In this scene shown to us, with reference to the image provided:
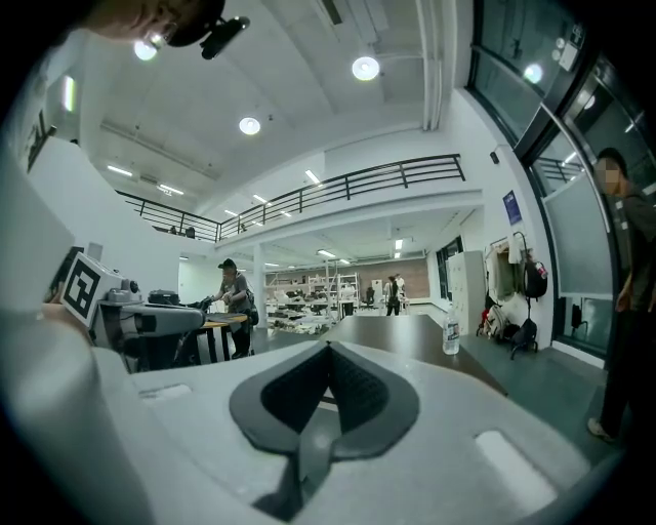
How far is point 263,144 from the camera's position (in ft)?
13.43

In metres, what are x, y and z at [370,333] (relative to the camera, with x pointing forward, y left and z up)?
(1.029, -0.287, -0.499)

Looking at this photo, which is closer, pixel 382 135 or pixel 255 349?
pixel 255 349

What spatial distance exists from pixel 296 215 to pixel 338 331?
303.9 cm

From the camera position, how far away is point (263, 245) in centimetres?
428.6

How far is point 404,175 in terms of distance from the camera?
293.7cm

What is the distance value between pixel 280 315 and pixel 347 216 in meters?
3.14

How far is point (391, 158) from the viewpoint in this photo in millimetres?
3150

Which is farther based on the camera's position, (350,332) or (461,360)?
(350,332)

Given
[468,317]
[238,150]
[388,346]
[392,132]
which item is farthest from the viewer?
[238,150]

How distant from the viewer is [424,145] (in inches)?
112.22

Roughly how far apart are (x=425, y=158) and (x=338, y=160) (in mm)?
2190

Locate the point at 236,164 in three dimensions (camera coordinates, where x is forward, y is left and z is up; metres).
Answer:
(4.611, 3.453, 3.651)

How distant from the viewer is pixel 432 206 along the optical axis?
2.50 m

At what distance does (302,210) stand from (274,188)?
3422mm

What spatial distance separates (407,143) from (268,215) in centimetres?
445.2

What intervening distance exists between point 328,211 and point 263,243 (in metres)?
2.11

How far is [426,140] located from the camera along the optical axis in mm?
2839

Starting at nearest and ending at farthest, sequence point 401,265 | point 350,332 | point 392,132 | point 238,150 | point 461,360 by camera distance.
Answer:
point 461,360, point 350,332, point 392,132, point 238,150, point 401,265

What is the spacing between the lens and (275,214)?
456.7 cm

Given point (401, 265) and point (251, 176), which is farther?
point (401, 265)

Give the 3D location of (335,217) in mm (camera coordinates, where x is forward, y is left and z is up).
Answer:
(3236, -119, 983)

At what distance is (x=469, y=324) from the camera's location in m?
2.35
